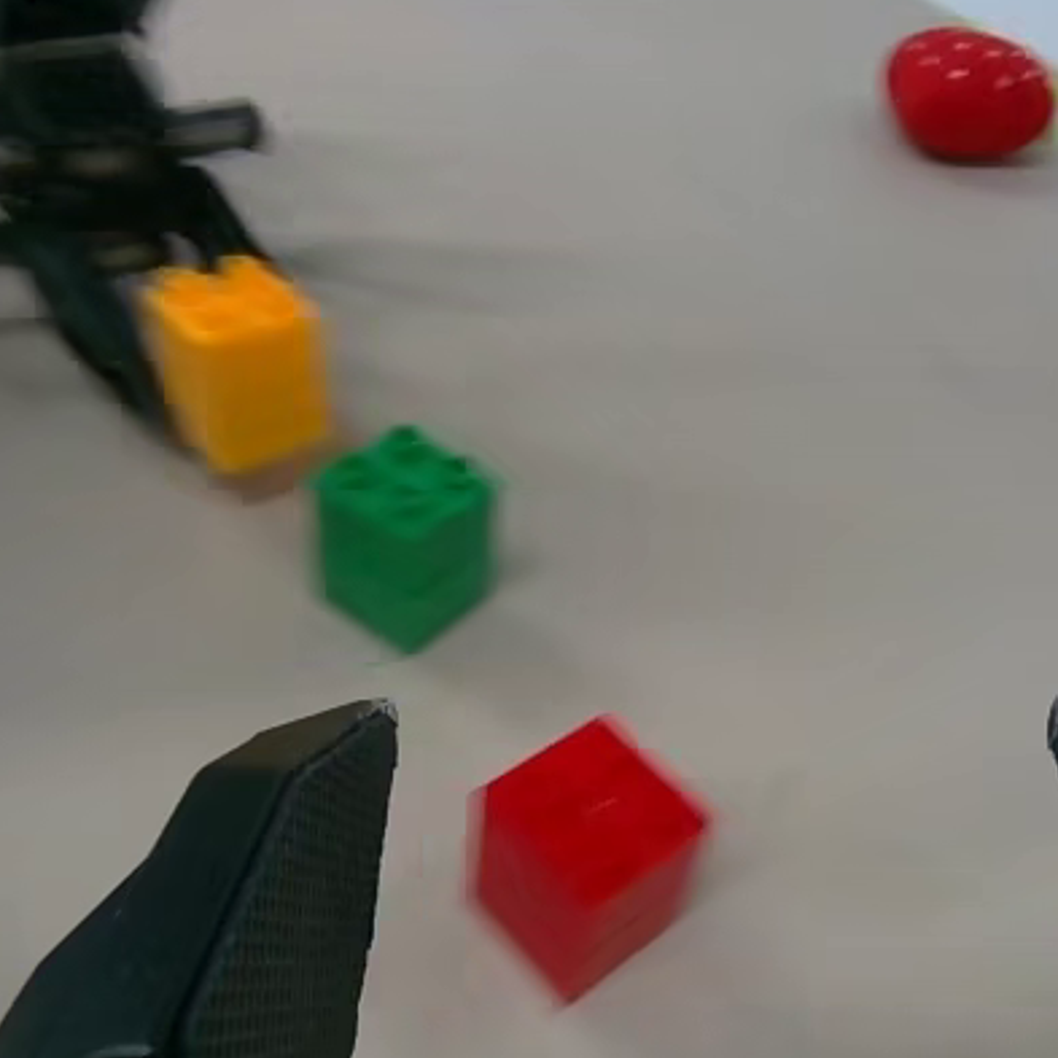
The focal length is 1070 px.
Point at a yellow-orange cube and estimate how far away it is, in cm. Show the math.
Pixel: (235, 335)
Endpoints: (220, 271), (263, 466)
Apparent size = √((263 − 220)² + (466 − 271)²) = 200 px
True size ≈ 4.9 cm
Distance from the camera = focal length × true size ÷ apparent size = 1070 × 4.9 ÷ 200 = 26.2 cm
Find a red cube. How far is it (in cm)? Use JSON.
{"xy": [588, 835], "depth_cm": 17.8}
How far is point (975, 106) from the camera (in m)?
0.541
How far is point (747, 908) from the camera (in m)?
0.215
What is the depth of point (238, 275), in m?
0.265
